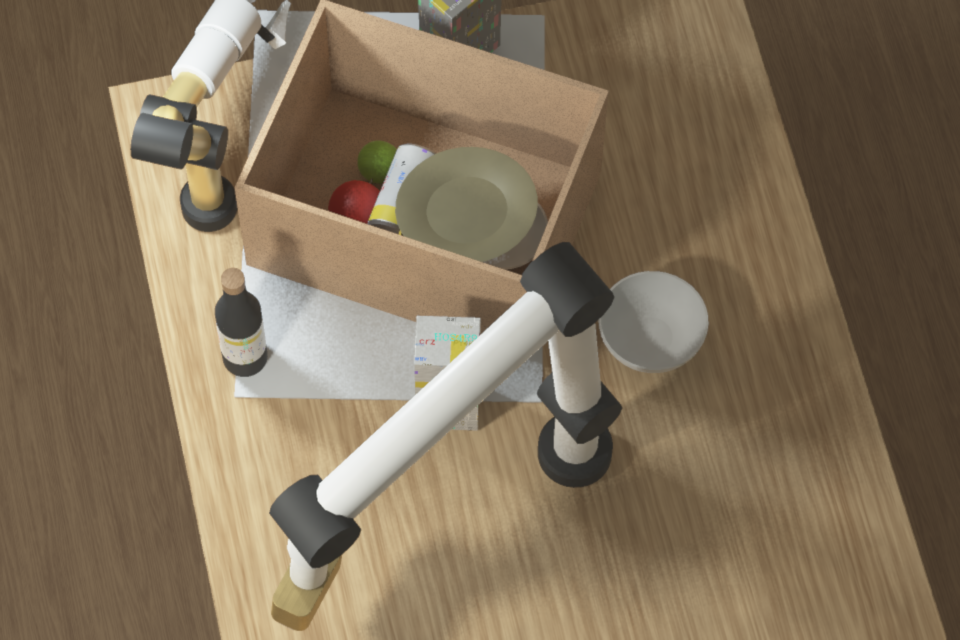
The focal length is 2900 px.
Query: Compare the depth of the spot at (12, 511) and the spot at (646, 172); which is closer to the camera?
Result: The closer one is the spot at (646, 172).
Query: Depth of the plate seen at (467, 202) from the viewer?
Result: Looks like 12.5 feet.
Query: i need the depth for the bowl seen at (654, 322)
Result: I'd estimate 12.7 feet.
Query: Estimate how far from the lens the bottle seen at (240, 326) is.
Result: The depth is 12.1 feet.
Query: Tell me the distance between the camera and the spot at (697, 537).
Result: Depth: 12.2 feet.
